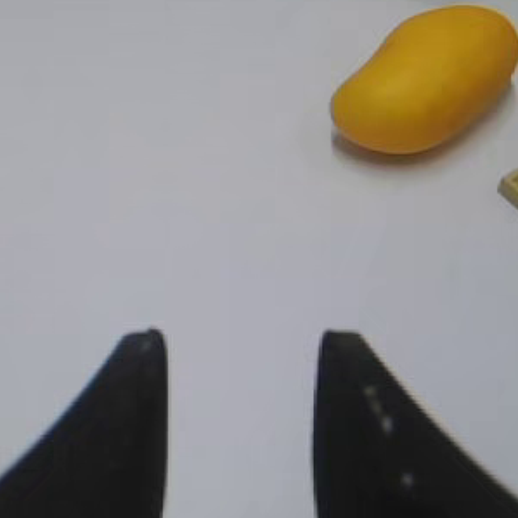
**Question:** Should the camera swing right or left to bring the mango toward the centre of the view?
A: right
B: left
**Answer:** A

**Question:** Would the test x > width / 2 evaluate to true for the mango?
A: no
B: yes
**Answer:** B

